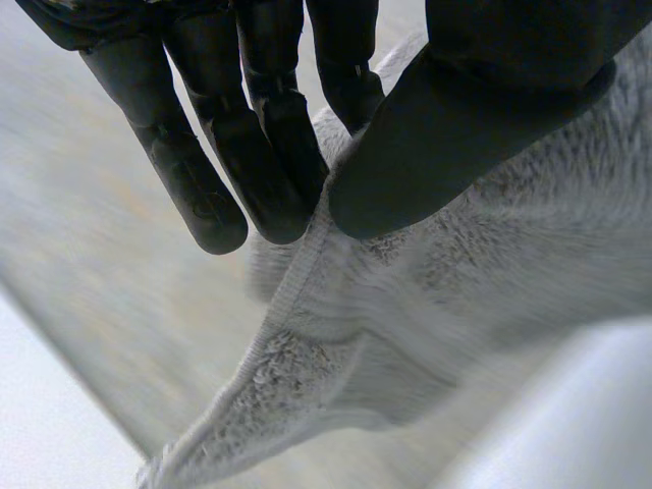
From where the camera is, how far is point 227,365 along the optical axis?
54.2cm

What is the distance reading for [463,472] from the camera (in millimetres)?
524

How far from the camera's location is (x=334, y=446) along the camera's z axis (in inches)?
20.88

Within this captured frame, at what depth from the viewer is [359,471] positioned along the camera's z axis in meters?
0.526

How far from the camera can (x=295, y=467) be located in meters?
0.526

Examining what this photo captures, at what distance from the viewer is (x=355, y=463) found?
0.527m

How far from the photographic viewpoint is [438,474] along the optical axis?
52.5 centimetres

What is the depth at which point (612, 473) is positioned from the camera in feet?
1.314
